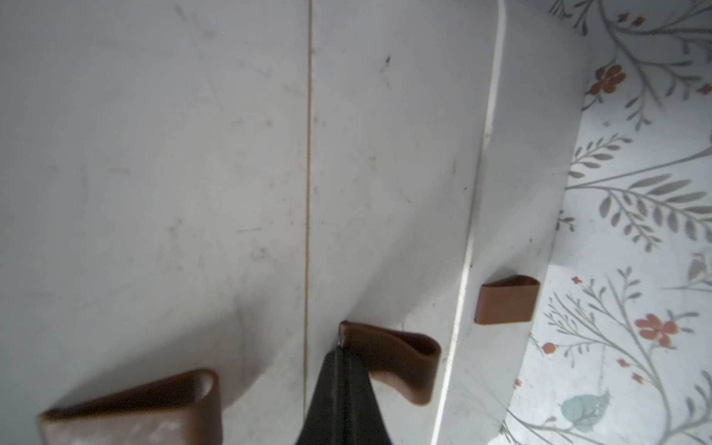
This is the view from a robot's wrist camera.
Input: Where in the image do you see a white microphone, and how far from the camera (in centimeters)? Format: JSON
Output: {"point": null, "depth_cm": null}
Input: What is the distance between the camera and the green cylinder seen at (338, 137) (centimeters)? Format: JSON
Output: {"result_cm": null}
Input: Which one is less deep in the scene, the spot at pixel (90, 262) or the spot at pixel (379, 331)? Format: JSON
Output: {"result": "spot at pixel (90, 262)"}
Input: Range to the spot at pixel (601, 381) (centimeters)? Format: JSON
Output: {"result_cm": 14.4}
